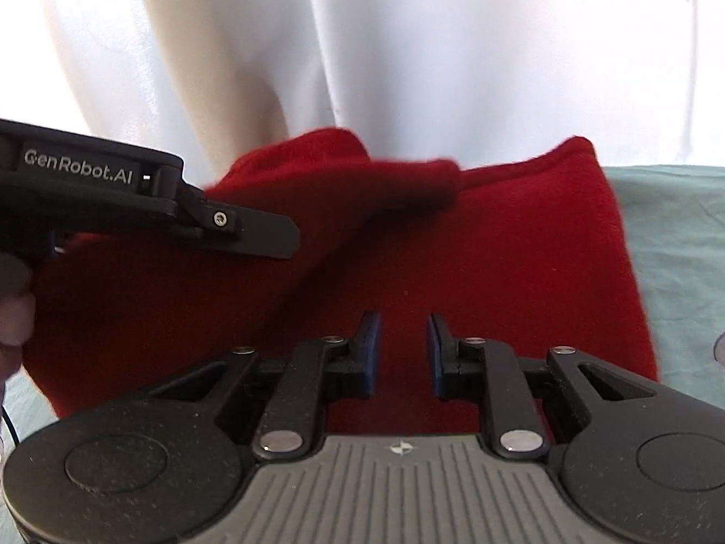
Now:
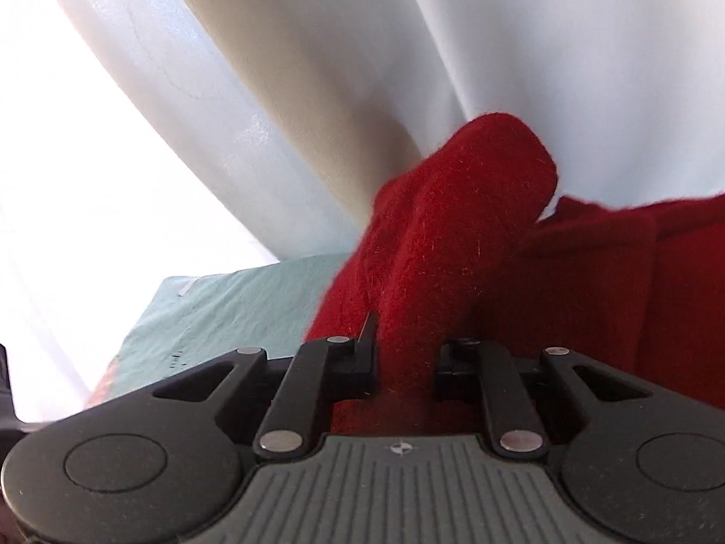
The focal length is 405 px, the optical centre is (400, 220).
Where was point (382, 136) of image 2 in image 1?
[257, 99]
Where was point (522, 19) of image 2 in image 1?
[385, 11]
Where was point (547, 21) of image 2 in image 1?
[405, 14]
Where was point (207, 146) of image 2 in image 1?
[105, 96]
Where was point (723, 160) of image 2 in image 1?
[549, 146]
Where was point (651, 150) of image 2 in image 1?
[483, 131]
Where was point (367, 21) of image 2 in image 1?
out of view
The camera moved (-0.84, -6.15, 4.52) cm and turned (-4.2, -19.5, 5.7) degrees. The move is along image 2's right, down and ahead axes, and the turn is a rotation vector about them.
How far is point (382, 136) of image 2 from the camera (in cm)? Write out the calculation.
Match in image 1: (257, 99)
Lens distortion: too large to triangulate
Estimated depth ≈ 31.1 cm
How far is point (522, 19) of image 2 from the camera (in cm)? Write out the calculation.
Match in image 1: (385, 11)
Lens distortion: too large to triangulate
Estimated depth ≈ 20.7 cm
